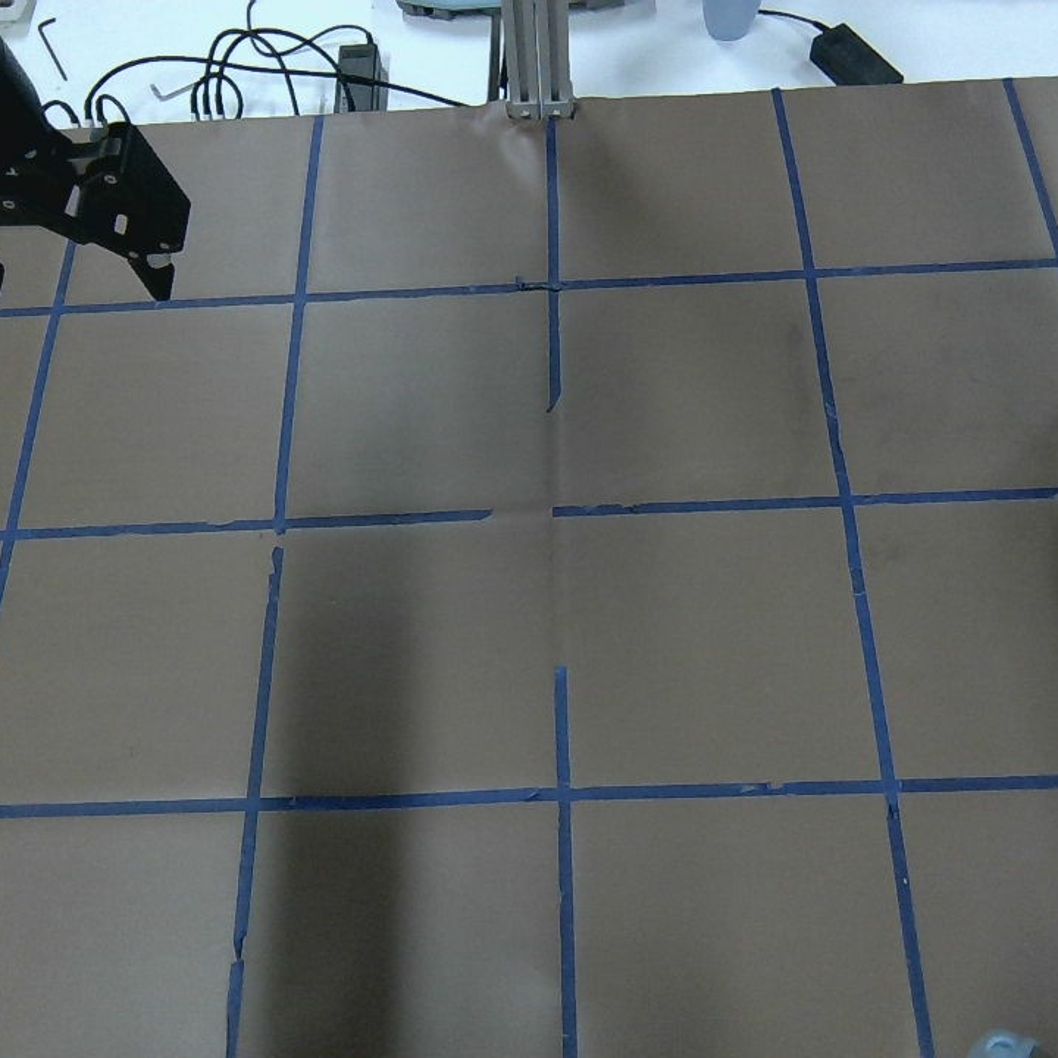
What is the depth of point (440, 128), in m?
1.079
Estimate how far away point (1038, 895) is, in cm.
73.9
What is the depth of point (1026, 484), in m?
0.870
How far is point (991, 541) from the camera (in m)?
0.849
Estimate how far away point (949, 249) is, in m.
0.972
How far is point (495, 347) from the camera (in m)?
0.955
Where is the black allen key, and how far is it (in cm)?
(41, 25), 129.1 cm
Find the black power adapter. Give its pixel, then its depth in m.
(836, 50), 1.172 m
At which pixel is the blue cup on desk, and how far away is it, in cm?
(725, 19), 118.4 cm
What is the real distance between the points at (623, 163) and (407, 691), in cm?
57.7
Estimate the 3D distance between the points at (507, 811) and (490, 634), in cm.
14.3
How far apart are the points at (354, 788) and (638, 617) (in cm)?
26.2
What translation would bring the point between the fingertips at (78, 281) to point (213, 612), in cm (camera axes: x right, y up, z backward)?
-3.3, -20.0, -33.0
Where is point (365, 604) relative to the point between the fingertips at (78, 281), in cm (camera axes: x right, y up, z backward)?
9.6, -19.3, -32.5
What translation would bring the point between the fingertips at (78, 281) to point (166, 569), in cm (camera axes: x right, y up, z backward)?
-7.8, -16.4, -34.7
